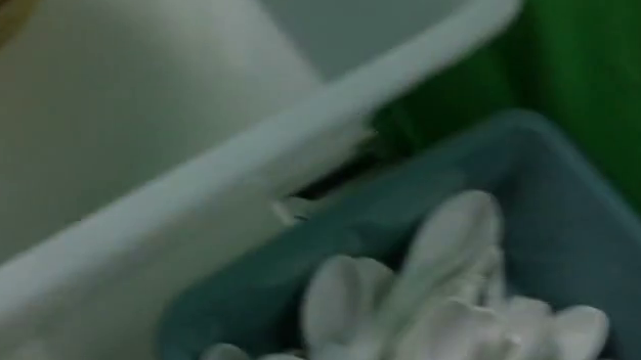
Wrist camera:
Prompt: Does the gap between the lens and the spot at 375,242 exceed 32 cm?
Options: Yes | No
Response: Yes

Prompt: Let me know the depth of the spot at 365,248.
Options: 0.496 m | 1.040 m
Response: 0.496 m

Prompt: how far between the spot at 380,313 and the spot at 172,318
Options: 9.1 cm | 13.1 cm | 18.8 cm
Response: 13.1 cm

